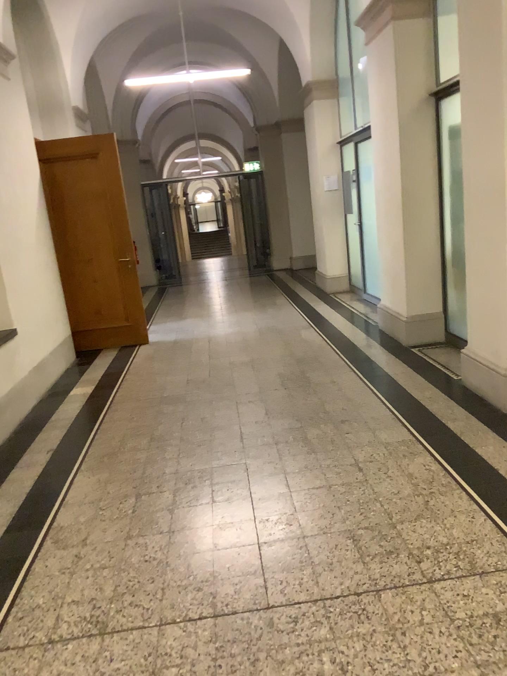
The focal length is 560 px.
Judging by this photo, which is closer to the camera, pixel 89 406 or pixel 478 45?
pixel 478 45

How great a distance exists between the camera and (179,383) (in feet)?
16.0

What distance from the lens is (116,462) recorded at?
3.42 meters

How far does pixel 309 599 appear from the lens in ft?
6.82

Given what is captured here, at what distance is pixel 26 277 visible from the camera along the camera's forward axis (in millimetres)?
4816

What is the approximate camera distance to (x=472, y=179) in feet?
11.8

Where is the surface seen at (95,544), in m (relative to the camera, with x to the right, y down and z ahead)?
(-0.73, 0.96, 2.58)

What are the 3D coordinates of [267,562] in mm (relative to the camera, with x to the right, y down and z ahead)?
(50, 935, 2320)

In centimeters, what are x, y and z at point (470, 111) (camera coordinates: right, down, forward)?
(134, -140, 348)

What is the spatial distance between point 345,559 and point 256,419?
1674mm

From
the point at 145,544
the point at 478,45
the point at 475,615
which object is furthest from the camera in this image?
the point at 478,45

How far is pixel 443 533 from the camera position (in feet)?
7.79

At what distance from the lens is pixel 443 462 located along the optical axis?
2967mm

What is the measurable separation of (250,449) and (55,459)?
1.25m

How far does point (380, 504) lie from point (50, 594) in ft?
4.88

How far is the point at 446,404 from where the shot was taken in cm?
376

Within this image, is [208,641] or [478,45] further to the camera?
[478,45]

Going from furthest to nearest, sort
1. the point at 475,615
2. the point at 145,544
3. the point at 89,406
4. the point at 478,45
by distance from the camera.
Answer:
1. the point at 89,406
2. the point at 478,45
3. the point at 145,544
4. the point at 475,615

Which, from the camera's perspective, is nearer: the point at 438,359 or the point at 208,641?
the point at 208,641

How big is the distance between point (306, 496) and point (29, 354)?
2925 mm

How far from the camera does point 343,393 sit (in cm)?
420

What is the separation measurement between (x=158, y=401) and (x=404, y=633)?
2913 mm

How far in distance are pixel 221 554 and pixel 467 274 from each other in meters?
2.50
